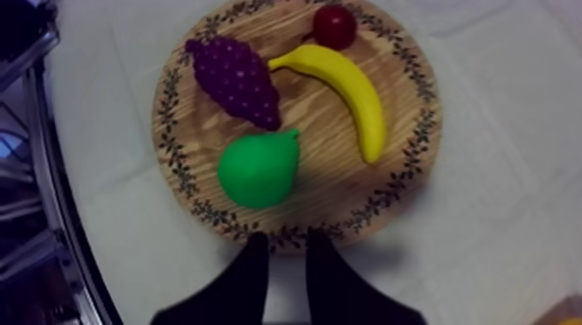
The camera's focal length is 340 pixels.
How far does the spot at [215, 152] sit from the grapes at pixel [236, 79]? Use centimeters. 7.6cm
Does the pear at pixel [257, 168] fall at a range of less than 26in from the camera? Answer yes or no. Yes
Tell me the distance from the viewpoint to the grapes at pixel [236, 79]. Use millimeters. 297mm
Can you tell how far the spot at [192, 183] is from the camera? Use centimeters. 31.4cm
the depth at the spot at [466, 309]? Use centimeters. 28.6cm
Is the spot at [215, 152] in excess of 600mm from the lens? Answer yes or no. No
